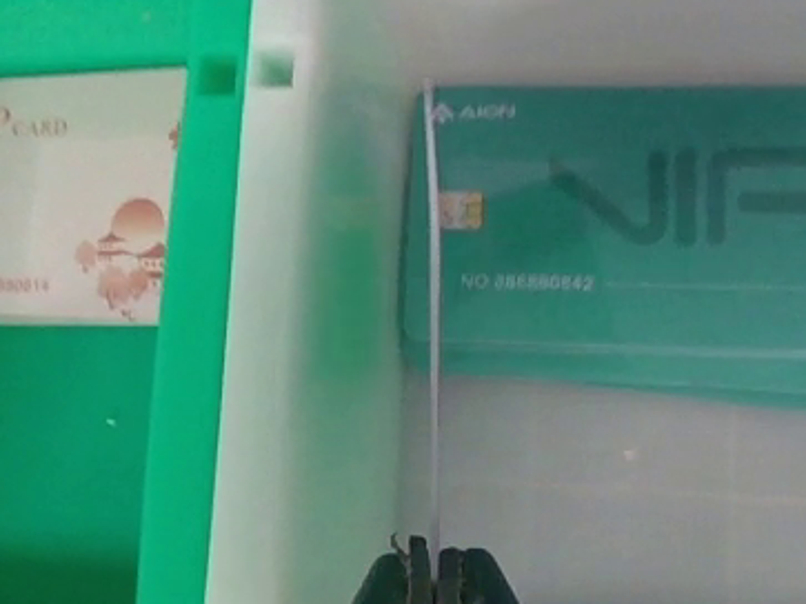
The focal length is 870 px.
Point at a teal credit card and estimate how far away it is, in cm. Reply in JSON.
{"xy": [622, 218], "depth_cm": 17.7}
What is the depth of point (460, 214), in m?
0.18
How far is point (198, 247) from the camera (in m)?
0.13
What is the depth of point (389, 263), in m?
0.18
